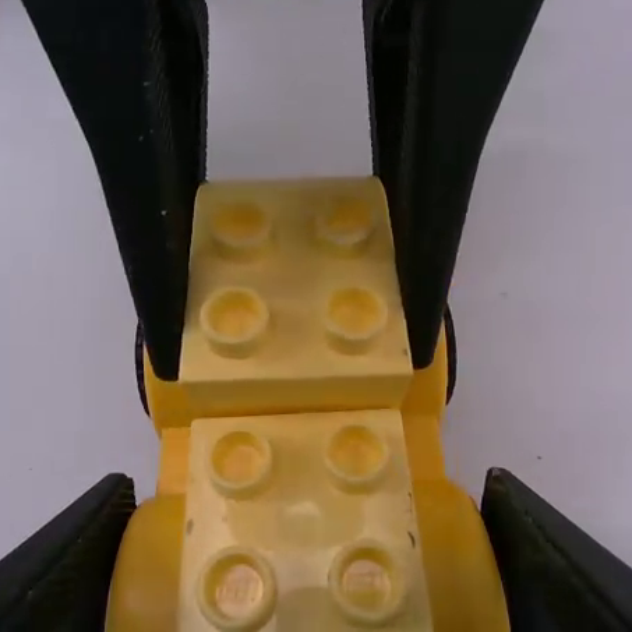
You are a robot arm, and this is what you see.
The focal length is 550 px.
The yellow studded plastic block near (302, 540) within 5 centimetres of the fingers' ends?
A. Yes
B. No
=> A
